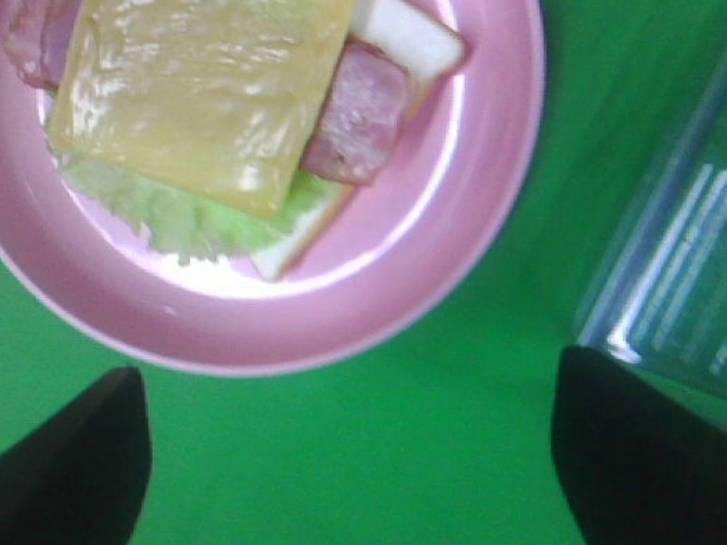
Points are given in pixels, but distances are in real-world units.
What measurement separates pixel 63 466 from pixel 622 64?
0.736ft

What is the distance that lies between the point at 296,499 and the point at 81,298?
0.118m

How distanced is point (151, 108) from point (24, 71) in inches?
1.84

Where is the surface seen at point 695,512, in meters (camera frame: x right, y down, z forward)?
(0.036, 0.026, 0.080)

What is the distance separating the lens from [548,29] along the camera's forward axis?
244 mm

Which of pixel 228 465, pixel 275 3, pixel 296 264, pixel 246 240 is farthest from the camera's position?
pixel 228 465

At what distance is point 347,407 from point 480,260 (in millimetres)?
79

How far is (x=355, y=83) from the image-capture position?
0.735 ft

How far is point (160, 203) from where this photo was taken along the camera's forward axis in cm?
24.6

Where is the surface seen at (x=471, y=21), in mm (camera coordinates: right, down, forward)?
(37, -86, 235)

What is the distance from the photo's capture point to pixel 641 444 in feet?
0.302

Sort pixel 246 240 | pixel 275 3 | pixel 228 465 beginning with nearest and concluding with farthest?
1. pixel 275 3
2. pixel 246 240
3. pixel 228 465

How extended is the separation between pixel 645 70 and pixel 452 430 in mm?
151

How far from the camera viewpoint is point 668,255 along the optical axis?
0.839 feet

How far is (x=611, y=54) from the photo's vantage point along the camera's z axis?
0.244 metres

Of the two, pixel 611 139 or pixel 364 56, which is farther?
pixel 611 139

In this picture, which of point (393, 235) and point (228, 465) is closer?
point (393, 235)

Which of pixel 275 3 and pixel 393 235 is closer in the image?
pixel 275 3

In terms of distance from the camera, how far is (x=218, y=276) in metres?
0.264

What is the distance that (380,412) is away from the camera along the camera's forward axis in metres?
0.279

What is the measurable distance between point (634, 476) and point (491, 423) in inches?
7.26

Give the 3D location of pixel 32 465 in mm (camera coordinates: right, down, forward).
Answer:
(-40, 23, 85)

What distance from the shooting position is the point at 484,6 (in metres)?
0.229
